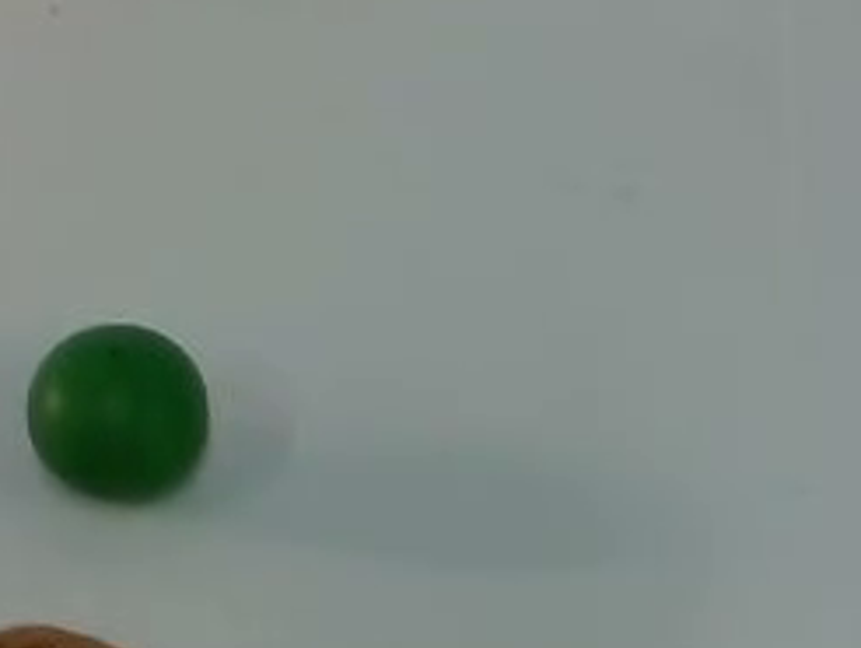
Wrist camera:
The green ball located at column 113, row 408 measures 4.3 cm across.
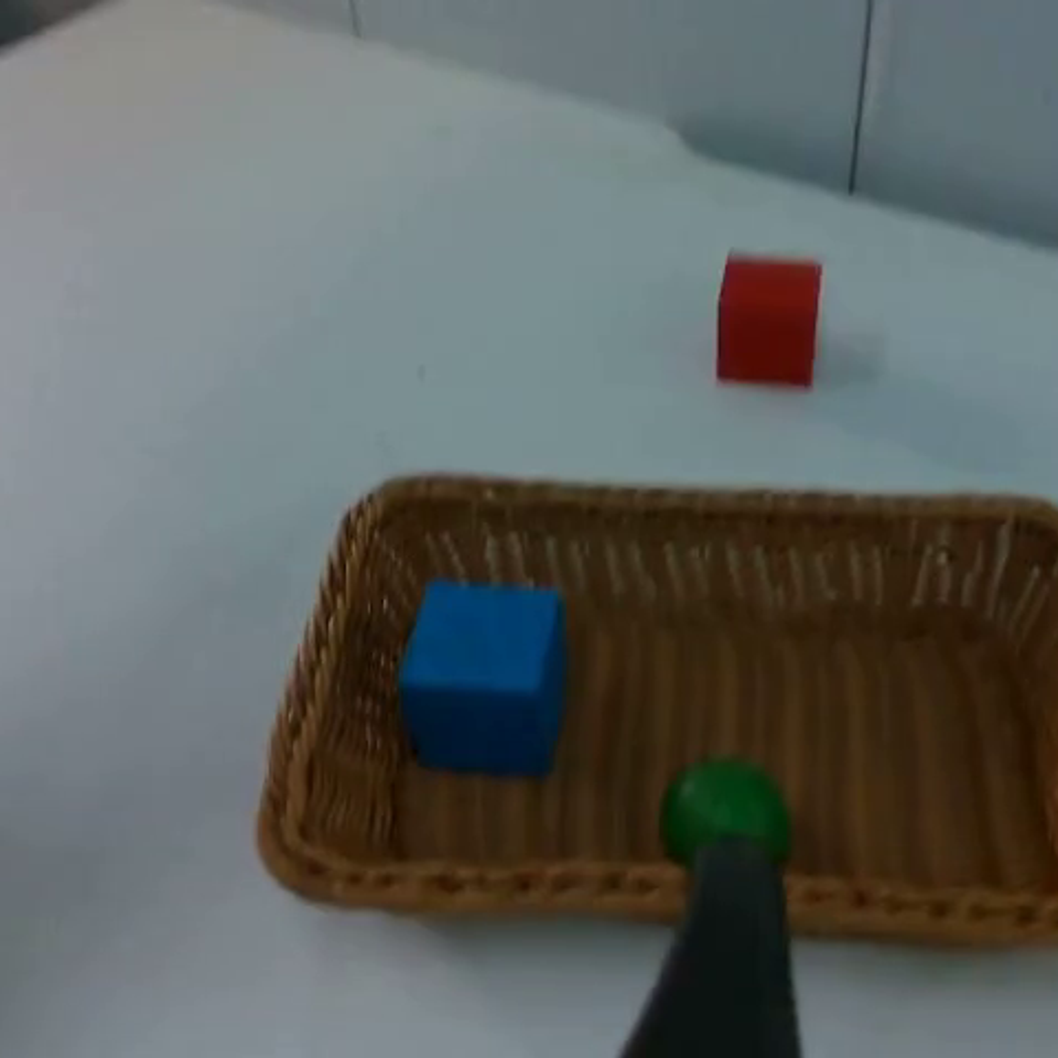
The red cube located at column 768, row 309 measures 4.8 cm across.
